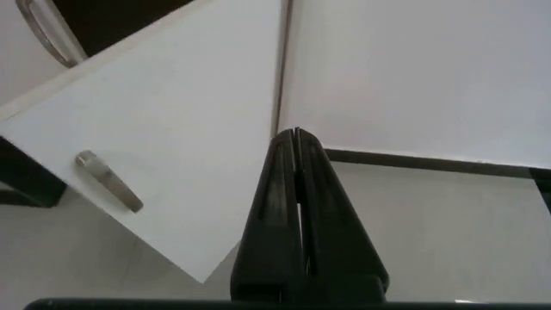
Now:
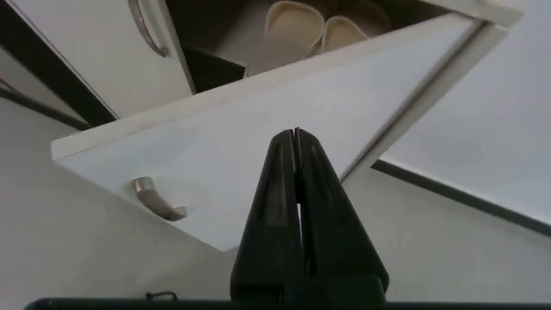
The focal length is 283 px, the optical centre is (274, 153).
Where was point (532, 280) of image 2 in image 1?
[472, 216]
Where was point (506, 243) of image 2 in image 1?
[444, 192]
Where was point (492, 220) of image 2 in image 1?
[427, 177]
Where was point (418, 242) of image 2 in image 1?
[374, 214]
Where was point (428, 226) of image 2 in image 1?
[378, 197]
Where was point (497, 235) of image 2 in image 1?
[435, 188]
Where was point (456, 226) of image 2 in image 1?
[401, 191]
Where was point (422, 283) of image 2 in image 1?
[388, 249]
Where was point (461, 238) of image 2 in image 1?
[408, 200]
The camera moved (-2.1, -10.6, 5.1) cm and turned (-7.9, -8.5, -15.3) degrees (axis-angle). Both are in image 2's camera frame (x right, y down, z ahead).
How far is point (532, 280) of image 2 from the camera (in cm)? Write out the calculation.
In image 1: (472, 216)
Lens distortion: small
Without the rotation = (472, 216) rotated by (7.9, 8.5, 15.3) degrees = (511, 241)
Parallax in y = 241 - 280 = -39 px
Pixels from centre = 241 - 153 = 88 px
Depth = (focal length * move down - pixels from centre * move ahead) / parallax = (283 * (-10.6) - 88 * 5.1) / (-39) = (-2999.8 - 448.8) / (-39) = -3448.6 / (-39) = 88.4 cm
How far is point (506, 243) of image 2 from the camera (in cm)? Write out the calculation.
In image 1: (444, 192)
Lens distortion: small
Without the rotation = (444, 192) rotated by (7.9, 8.5, 15.3) degrees = (489, 208)
Parallax in y = 208 - 243 = -35 px
Pixels from centre = 208 - 153 = 55 px
Depth = (focal length * move down - pixels from centre * move ahead) / parallax = (283 * (-10.6) - 55 * 5.1) / (-35) = (-2999.8 - 280.5) / (-35) = -3280.3 / (-35) = 93.7 cm
